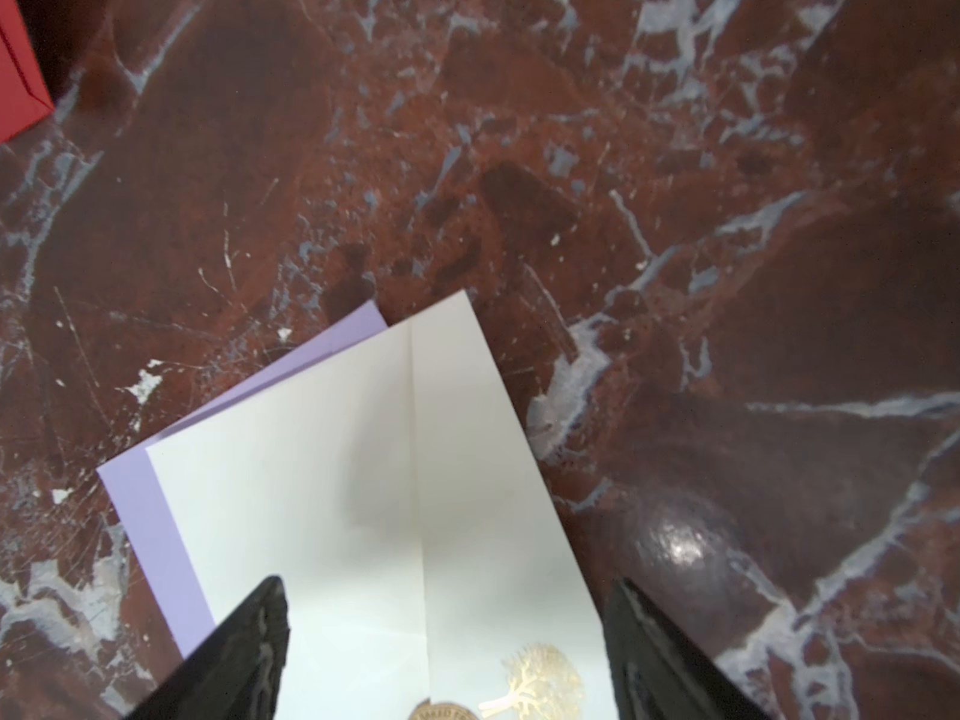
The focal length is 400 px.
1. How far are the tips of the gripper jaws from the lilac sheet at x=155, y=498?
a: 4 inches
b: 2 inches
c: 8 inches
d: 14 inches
a: 4 inches
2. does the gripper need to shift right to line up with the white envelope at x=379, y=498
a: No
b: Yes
a: No
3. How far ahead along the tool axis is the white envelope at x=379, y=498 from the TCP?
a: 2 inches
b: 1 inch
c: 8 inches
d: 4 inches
b: 1 inch
